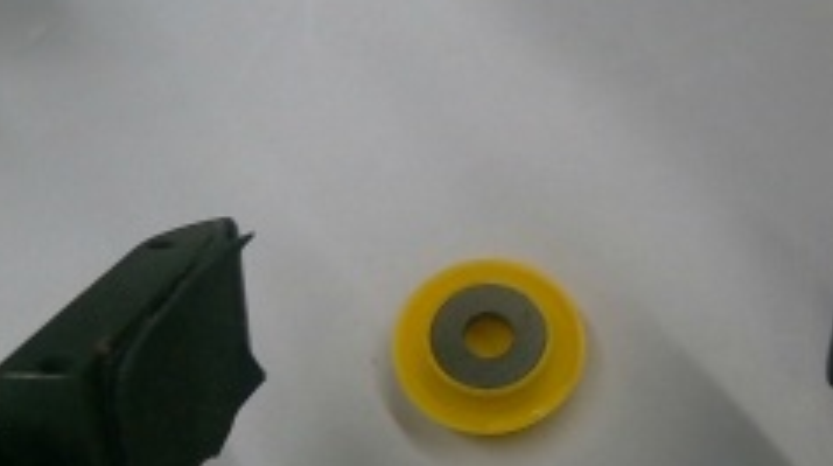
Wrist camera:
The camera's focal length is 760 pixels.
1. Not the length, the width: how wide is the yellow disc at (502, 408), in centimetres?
Roughly 2.9 centimetres.
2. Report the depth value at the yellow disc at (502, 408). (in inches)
Roughly 4.4 inches.
